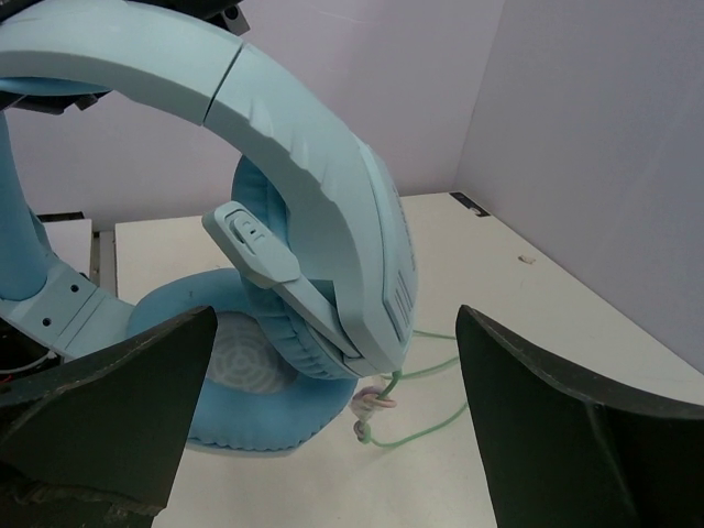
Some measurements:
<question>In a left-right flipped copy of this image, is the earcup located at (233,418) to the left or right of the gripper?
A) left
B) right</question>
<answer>B)</answer>
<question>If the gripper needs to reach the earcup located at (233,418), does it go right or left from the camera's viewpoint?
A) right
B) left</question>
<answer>B)</answer>
